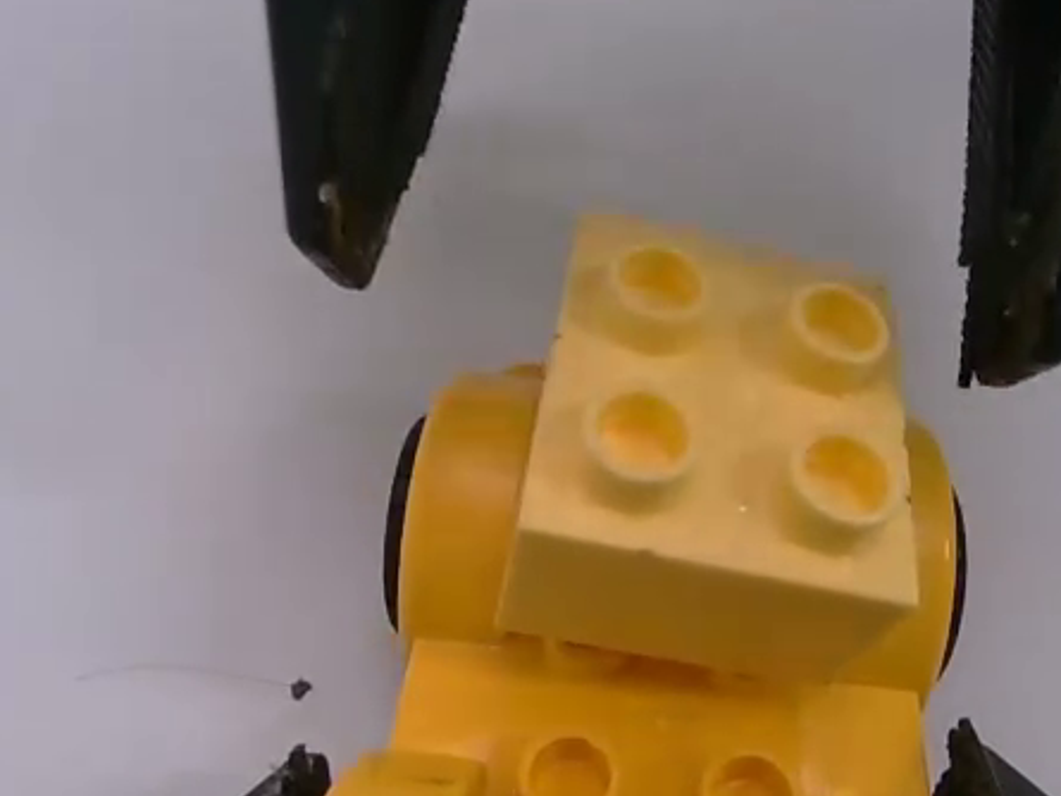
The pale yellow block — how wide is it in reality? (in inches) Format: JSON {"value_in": 1.3}
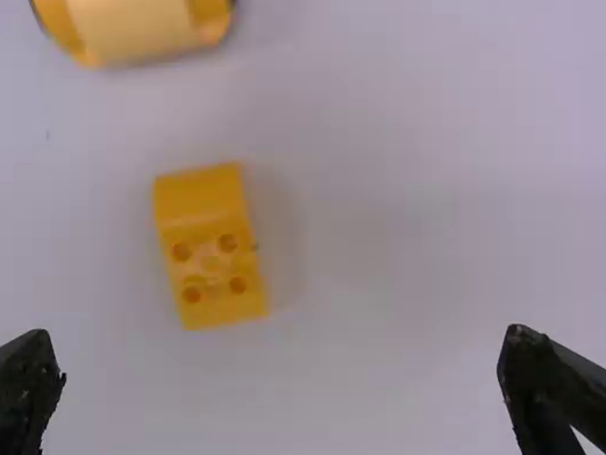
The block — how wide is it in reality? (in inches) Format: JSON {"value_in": 1.2}
